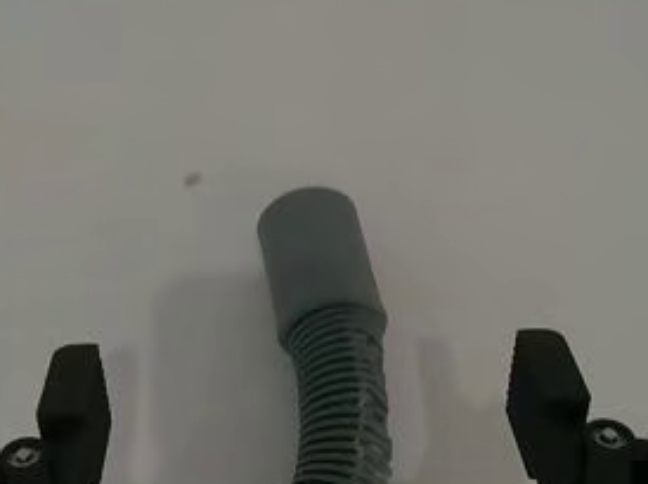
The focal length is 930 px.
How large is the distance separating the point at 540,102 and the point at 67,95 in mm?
155

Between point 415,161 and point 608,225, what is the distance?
0.199 ft

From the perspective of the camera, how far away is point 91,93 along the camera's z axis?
30.8 centimetres

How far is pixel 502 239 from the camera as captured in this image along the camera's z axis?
27.4 centimetres

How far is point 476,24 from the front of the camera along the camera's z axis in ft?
1.067

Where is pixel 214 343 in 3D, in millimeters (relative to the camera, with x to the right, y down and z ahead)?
(-30, 28, 254)

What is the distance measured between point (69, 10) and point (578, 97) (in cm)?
17.8

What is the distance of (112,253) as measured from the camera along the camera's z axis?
10.70 inches

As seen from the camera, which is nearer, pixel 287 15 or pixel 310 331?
pixel 310 331

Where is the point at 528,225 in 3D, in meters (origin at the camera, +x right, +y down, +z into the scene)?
(0.060, -0.005, 0.277)

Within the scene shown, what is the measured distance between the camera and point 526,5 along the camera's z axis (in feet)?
1.083

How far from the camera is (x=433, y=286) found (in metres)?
0.265

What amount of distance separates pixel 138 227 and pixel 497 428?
0.119 m

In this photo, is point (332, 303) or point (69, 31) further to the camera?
point (69, 31)

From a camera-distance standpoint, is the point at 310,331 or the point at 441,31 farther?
the point at 441,31

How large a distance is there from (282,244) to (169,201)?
6.2cm

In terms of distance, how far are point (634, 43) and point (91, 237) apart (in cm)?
19.1

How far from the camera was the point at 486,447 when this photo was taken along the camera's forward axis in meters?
0.236

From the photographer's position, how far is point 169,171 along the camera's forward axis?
0.950 ft

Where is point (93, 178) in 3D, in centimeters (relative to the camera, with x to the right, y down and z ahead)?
(-7.2, -2.0, 28.8)

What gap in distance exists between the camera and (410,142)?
0.295 m
